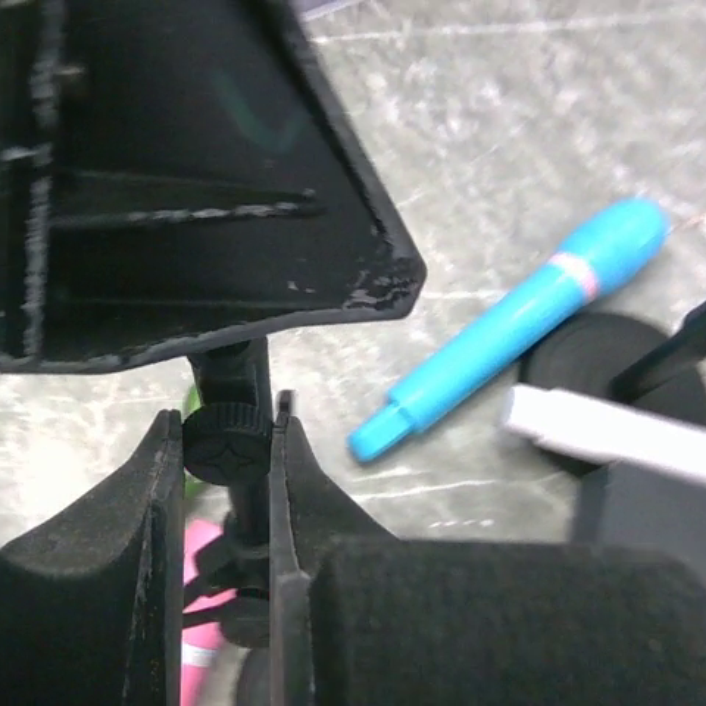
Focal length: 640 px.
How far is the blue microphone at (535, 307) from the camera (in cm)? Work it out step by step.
Real span: about 23.9 cm
Endpoints: (353, 454), (659, 209)
Apparent span = sqrt((659 - 353)^2 + (454 - 209)^2) = 392 px
Depth = focal length * real span / apparent span = 640 * 23.9 / 392 = 39.0 cm
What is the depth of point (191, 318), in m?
0.105
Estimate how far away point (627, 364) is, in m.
0.378
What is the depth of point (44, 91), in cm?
7.0
